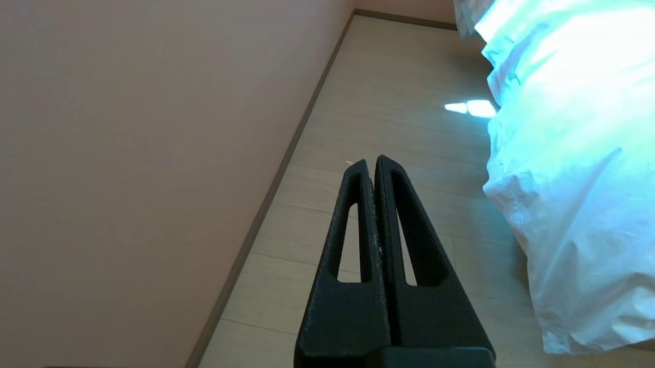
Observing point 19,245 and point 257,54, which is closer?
point 19,245

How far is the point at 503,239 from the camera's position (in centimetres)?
111.6

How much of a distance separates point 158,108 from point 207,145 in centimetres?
17.1

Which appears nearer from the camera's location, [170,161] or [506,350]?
[170,161]

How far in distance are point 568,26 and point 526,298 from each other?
0.69 m

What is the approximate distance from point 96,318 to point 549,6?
1242 millimetres

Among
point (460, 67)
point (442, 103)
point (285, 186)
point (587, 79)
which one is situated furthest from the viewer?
point (460, 67)

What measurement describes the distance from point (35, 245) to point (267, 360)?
1.914 ft

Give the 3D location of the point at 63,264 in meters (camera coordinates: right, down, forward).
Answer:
(-0.270, 0.083, 0.385)

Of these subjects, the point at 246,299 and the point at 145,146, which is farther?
the point at 246,299

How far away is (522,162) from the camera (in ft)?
2.35

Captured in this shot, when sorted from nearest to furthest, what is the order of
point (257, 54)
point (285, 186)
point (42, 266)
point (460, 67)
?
1. point (42, 266)
2. point (257, 54)
3. point (285, 186)
4. point (460, 67)

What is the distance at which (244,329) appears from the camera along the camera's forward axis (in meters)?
0.85

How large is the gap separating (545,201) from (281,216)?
70.4 centimetres

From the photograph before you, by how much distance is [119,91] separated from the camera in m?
0.42

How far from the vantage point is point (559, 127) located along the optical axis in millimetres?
681

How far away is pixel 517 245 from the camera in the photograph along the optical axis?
43.38 inches

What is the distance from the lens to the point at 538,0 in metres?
1.07

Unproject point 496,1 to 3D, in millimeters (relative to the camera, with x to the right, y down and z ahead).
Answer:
(655, -704, 1404)

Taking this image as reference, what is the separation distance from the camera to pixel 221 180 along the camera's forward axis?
0.76 meters

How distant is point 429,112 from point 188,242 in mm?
1308

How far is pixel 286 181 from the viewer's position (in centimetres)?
123.0

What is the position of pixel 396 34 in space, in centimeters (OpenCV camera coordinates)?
(45.2, -97.5, 239.9)
